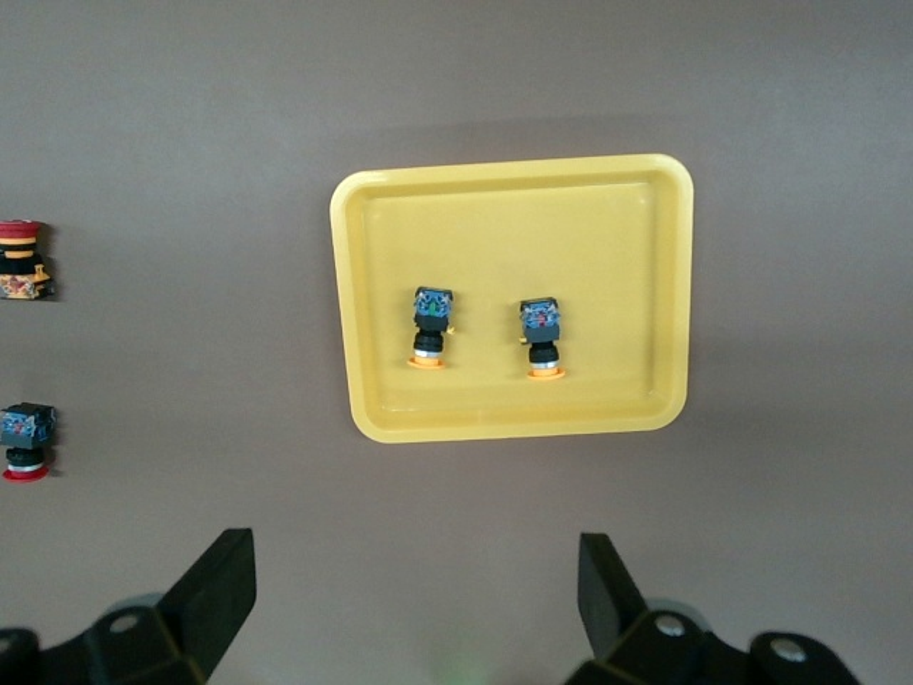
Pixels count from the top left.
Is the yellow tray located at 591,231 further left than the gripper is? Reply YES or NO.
NO.

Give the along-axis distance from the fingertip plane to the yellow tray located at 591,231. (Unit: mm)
389

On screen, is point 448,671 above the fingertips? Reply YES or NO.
NO.

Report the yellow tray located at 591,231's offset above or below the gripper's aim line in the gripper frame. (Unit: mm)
up 125

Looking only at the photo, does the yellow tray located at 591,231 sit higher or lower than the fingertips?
Higher.

